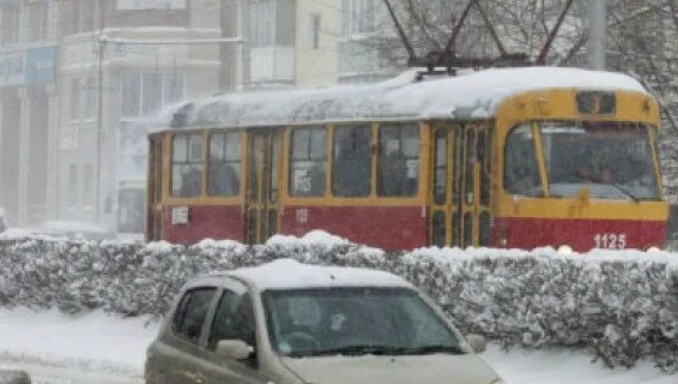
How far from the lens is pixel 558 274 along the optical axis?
933 inches

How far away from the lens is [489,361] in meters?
24.4

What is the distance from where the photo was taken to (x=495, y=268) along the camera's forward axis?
24755mm

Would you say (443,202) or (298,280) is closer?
(298,280)

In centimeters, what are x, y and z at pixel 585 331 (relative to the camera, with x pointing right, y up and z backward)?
(237, -134, -2351)

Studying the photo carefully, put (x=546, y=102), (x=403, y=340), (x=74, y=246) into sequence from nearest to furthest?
(x=403, y=340) < (x=546, y=102) < (x=74, y=246)

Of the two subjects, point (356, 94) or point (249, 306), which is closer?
point (249, 306)

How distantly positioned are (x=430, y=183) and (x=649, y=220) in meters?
2.64

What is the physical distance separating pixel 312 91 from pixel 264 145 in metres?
1.04

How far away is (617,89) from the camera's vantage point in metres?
29.0

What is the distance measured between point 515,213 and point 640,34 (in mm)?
8685

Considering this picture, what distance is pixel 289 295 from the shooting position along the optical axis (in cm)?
1513

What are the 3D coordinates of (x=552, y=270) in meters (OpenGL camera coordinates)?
(2.08, -0.76, -23.79)

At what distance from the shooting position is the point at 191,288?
53.0 feet

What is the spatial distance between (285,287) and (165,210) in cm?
2090

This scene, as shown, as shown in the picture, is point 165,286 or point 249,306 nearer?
point 249,306

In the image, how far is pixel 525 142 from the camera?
28.7m

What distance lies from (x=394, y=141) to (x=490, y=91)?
68.4 inches

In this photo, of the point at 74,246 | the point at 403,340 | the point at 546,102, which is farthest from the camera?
the point at 74,246

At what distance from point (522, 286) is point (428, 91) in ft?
18.7

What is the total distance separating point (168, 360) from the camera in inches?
621

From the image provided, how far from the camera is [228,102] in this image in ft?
113

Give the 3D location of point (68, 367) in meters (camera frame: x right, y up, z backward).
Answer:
(-3.18, -2.07, -28.93)
